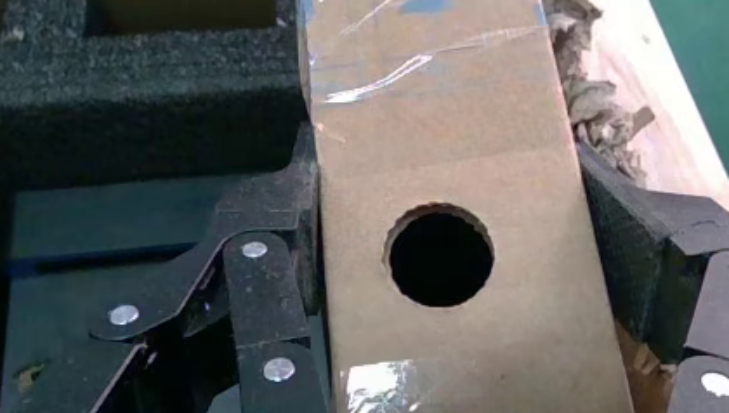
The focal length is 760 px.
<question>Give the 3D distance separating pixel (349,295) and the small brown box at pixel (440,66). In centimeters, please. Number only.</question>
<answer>4.9</answer>
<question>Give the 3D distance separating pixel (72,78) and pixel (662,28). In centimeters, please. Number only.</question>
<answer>133.8</answer>
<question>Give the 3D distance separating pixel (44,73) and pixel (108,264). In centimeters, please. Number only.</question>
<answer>12.2</answer>
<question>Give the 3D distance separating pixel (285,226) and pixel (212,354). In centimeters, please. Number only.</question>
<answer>2.2</answer>
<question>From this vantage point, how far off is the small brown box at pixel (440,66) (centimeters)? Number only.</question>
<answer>14.7</answer>
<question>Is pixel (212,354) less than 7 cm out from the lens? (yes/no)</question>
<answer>No.</answer>
